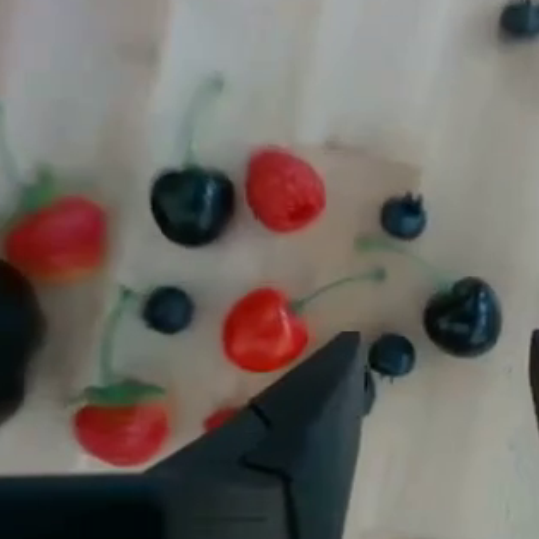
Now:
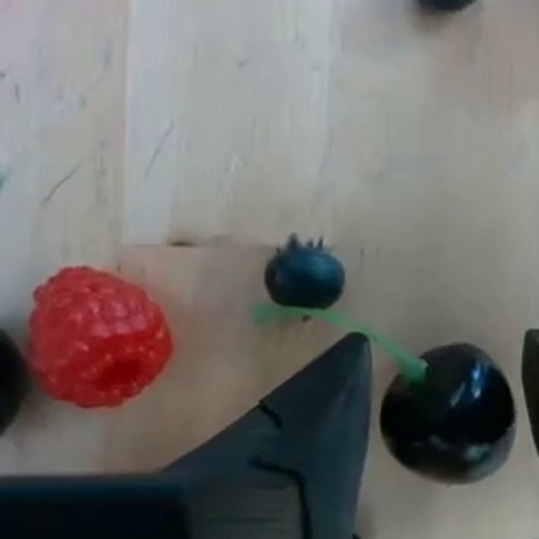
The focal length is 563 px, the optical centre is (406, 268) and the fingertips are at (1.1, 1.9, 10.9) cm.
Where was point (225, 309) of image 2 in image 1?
[353, 198]
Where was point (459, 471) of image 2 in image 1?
[461, 349]
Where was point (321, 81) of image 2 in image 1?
[435, 64]
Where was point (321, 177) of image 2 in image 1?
[423, 126]
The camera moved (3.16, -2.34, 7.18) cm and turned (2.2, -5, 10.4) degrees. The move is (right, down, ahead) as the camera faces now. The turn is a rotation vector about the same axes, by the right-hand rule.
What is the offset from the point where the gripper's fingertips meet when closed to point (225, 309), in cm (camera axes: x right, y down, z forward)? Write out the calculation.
In image 1: (353, 198)
Lens distortion: small
Corrected for the turn = (353, 198) rotated by (-2.2, 5, -10.4) degrees = (392, 226)
Shift in x = 392 - 225 = 167 px
Pixels from centre = 392 - 406 = -14 px
Depth = (focal length * move right - pixels from centre * move ahead) / shift = (563 * 3.16 - (-14) * 7.18) / 167 = (1779.08 - (-100.52)) / 167 = 1879.6 / 167 = 11.3 cm
Right of the camera = (x - centre x) * depth / focal length = (225 - 406) * 11.3 / 563 = -3.6 cm
Down from the camera = (y - centre y) * depth / focal length = (309 - 268) * 11.3 / 563 = 0.8 cm
From the fingertips = (right, down, depth) - fingertips = (-3.6, 0.8, 11.3) - (1.1, 1.9, 10.9) = (-4.7, -1.1, 0.4) cm
Is that point where the fingertips would close? maybe
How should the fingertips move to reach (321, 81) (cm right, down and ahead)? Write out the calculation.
In image 1: (435, 64)
Lens distortion: small
Corrected for the turn = (435, 64) rotated by (-2.2, 5, -10.4) degrees = (448, 81)
Shift in x = 448 - 321 = 127 px
Pixels from centre = 448 - 406 = 42 px
Depth = (focal length * move right - pixels from centre * move ahead) / shift = (563 * 3.16 - 42 * 7.18) / 127 = (1779.08 - 301.56) / 127 = 1477.52 / 127 = 11.6 cm
Right of the camera = (x - centre x) * depth / focal length = (321 - 406) * 11.6 / 563 = -1.8 cm
Down from the camera = (y - centre y) * depth / focal length = (81 - 268) * 11.6 / 563 = -3.9 cm
From the fingertips = (right, down, depth) - fingertips = (-1.8, -3.9, 11.6) - (1.1, 1.9, 10.9) = (-2.9, -5.8, 0.7) cm
Is that point where the fingertips would close? no
